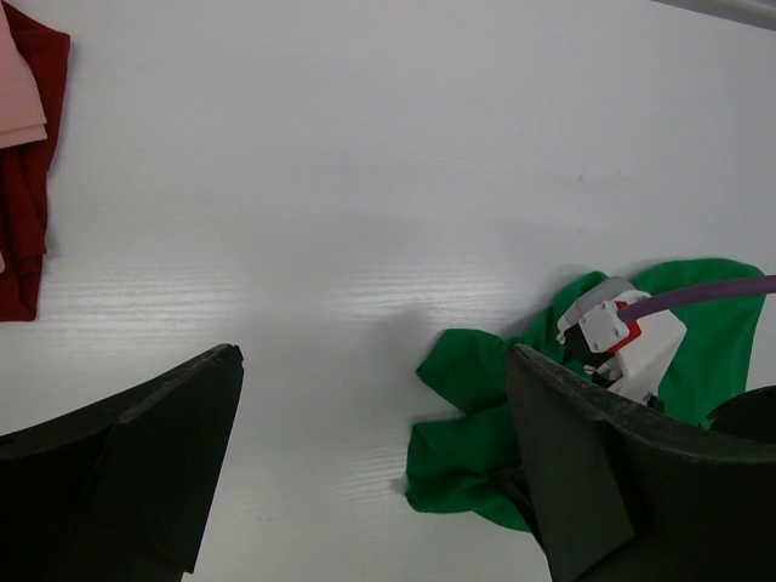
Question: Compared with the jaws, is the pink t-shirt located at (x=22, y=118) on the left or the right?
[A] right
[B] left
Answer: [B] left

Question: Robot, how far forward along the gripper's axis is the pink t-shirt from your fingertips?
[A] 26.8 inches
[B] 6.8 inches
[C] 13.5 inches
[D] 3.4 inches
Answer: [B] 6.8 inches

